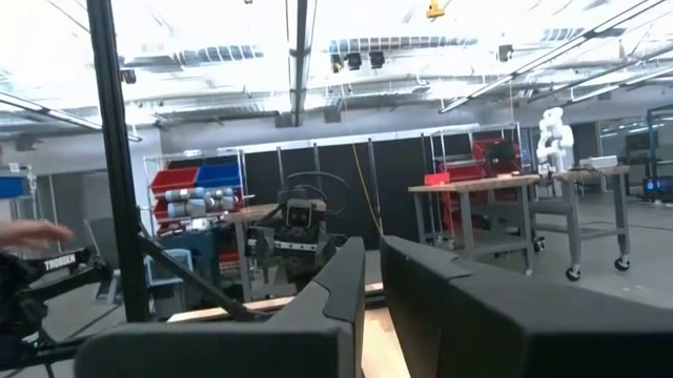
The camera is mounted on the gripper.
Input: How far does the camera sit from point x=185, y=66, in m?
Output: Approximately 4.053 meters.
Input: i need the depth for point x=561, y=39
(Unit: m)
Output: Somewhere near 4.371 meters.
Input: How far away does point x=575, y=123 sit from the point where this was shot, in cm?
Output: Its depth is about 516.5 centimeters.
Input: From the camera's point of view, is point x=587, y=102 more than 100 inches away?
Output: Yes.
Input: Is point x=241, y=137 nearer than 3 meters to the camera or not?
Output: No.
